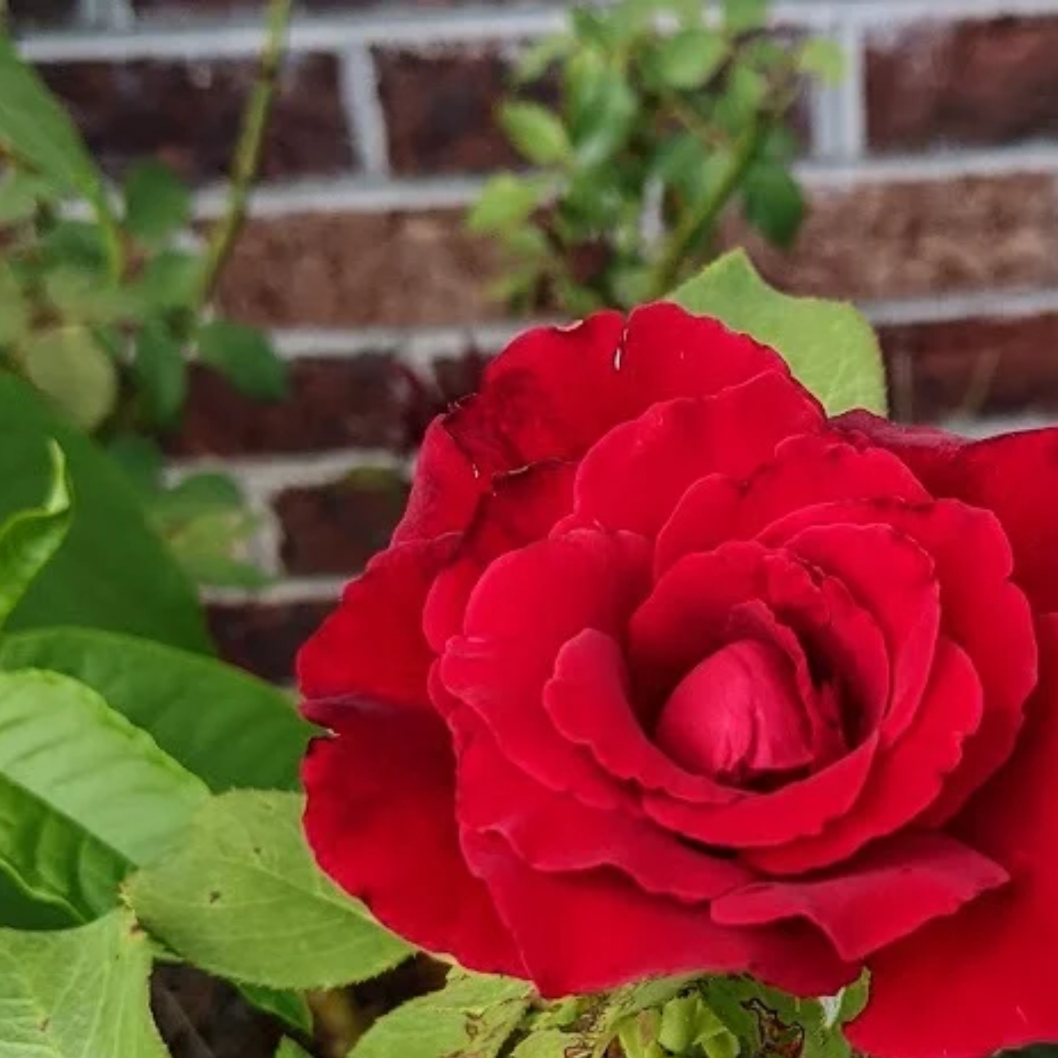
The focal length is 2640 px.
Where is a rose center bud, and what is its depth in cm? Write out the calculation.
Location: (736, 716)
Opposite edges: (656, 730), (803, 707)
Span in the image = sqrt((803 - 656)**2 + (730 - 707)**2) = 149 px
True span ~ 1.7 cm
Distance from the camera = focal length * true span / span in the image = 2640 * 1.7 / 149 = 30.1 cm
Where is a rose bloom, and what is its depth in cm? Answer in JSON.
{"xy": [746, 702], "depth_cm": 29.4}
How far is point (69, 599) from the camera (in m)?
0.451
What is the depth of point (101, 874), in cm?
36.6
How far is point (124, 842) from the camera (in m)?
0.367
